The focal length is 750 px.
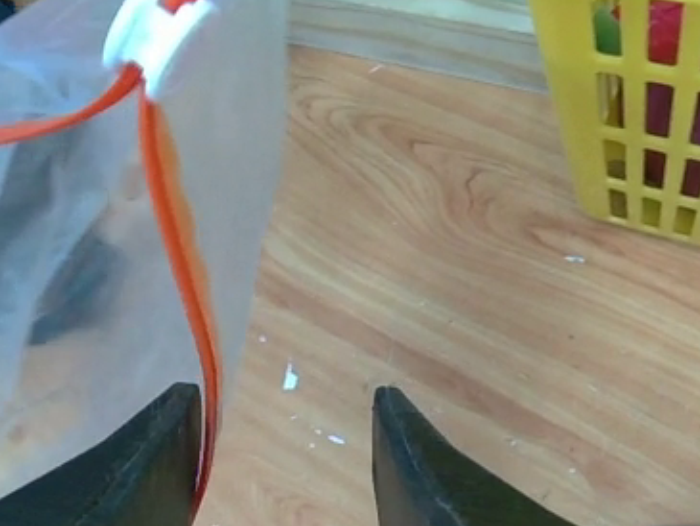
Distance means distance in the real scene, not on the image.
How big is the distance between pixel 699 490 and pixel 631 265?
110 millimetres

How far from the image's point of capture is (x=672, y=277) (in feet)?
1.212

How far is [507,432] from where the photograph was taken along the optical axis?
36.3 cm

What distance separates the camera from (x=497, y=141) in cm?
41.8

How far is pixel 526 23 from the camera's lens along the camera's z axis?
378mm

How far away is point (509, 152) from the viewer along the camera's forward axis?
414 millimetres

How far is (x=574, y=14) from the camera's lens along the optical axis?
21.7 cm

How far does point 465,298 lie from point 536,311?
0.119ft

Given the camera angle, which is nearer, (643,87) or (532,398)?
(643,87)

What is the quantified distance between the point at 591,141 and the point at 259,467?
22.7 cm

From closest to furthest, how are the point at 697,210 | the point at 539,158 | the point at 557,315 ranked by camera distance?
the point at 697,210
the point at 557,315
the point at 539,158

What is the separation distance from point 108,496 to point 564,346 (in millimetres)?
314

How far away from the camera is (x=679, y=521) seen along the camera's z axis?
0.331 m

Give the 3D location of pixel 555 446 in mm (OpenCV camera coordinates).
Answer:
(98, 87, 355)

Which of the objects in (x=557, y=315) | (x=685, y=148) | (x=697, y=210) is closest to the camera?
(x=685, y=148)

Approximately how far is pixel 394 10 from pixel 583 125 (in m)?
0.157

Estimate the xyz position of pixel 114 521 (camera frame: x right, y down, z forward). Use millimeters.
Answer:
(-27, 30, 84)

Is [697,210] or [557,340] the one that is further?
[557,340]

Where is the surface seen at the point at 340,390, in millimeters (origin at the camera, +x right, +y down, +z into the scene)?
(-5, 67, 390)

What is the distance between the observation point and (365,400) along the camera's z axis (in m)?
0.385

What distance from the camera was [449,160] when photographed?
16.59 inches

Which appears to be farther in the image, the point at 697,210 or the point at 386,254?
the point at 386,254

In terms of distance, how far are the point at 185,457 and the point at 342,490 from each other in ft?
0.840
